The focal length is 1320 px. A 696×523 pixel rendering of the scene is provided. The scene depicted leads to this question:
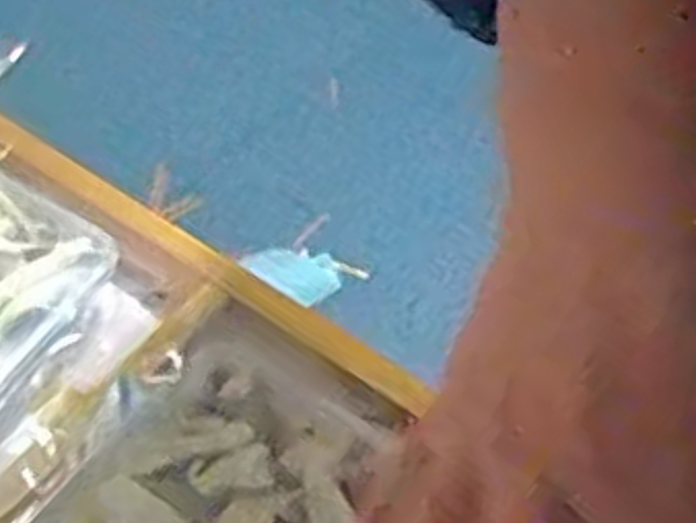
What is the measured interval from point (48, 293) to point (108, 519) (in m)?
0.12

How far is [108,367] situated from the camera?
1.811 feet

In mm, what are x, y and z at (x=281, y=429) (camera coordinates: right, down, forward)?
(-27, 66, 521)

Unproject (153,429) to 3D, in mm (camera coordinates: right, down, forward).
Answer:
(-77, 67, 521)

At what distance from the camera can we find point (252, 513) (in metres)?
0.50

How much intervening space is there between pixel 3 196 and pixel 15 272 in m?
0.05

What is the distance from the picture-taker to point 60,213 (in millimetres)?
594

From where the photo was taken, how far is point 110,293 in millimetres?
576

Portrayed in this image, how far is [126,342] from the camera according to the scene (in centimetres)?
56.0

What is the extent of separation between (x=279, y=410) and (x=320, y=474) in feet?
0.11

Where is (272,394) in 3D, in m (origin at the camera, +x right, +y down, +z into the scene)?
(-0.030, 0.053, 0.533)

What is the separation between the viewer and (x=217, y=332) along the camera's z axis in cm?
55.3

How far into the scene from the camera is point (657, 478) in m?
0.37

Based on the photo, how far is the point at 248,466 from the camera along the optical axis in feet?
1.68

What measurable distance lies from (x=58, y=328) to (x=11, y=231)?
5.2 centimetres

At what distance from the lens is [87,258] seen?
1.917 feet
